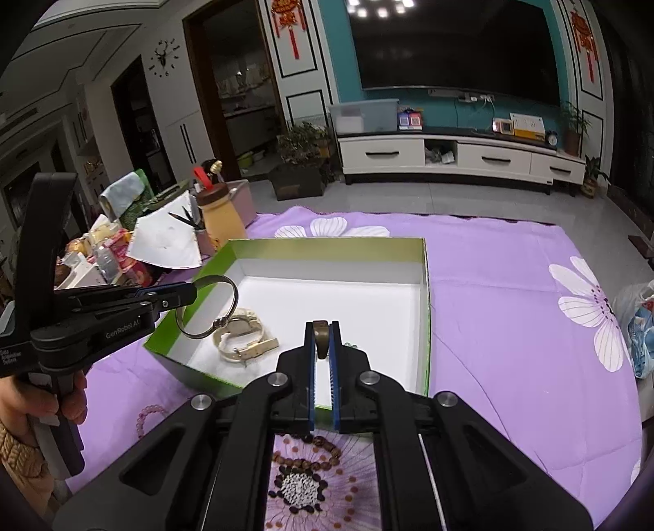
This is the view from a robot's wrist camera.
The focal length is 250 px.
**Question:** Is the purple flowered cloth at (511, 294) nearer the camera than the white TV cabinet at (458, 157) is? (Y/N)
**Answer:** Y

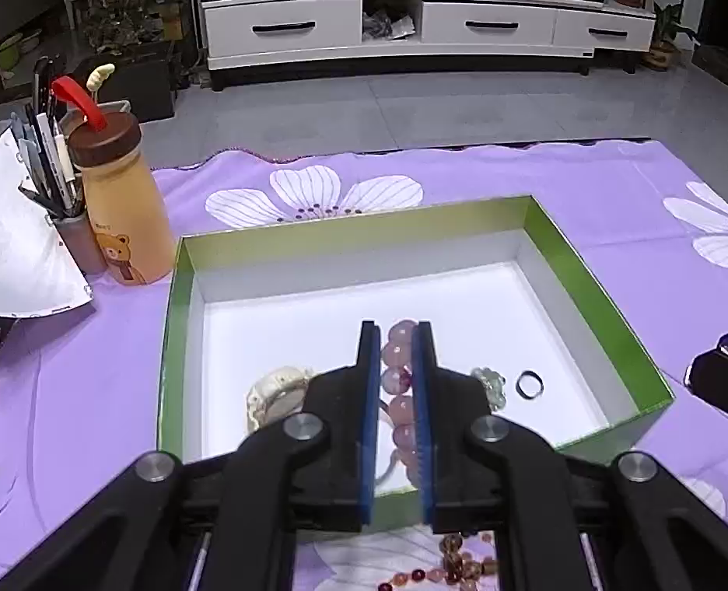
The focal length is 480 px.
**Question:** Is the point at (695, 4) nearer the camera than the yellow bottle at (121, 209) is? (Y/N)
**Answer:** N

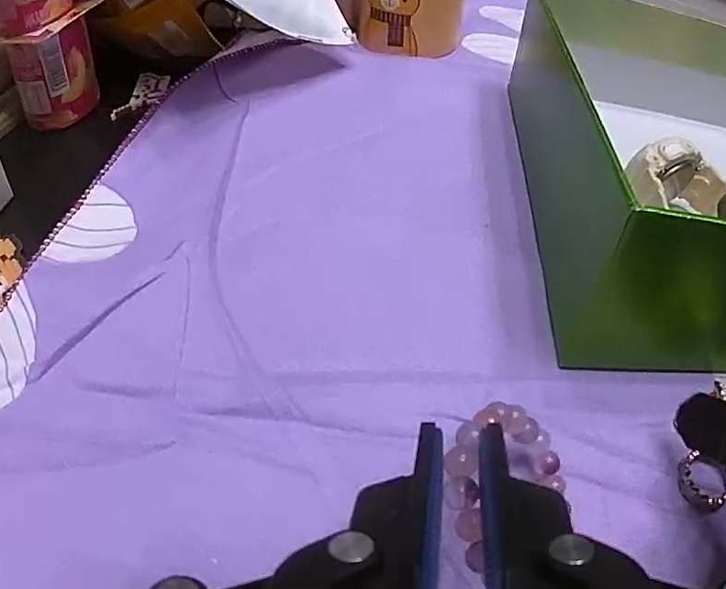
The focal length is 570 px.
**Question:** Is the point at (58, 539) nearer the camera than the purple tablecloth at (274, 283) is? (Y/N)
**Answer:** Y

